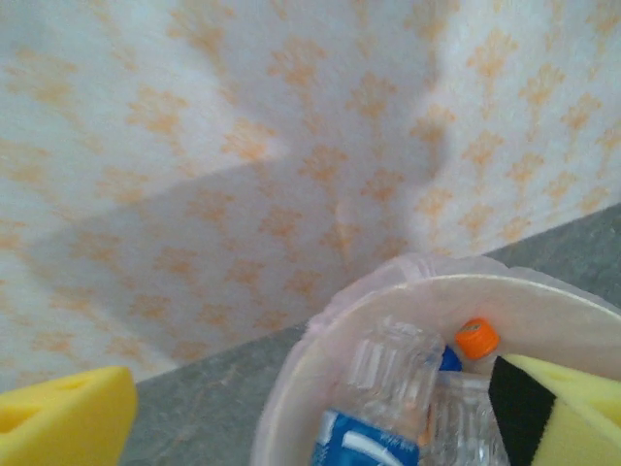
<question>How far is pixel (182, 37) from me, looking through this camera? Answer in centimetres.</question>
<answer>It's about 32.9 cm away.</answer>
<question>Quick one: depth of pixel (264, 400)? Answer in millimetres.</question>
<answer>565 mm or so.</answer>
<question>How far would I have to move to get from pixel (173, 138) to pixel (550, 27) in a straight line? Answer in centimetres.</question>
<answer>About 42.3 cm apart.</answer>
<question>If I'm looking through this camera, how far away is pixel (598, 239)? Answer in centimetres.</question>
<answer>Roughly 61.9 cm.</answer>
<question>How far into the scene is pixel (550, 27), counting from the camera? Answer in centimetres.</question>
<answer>41.3 cm or so.</answer>
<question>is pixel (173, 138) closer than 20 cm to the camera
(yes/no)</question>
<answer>no</answer>
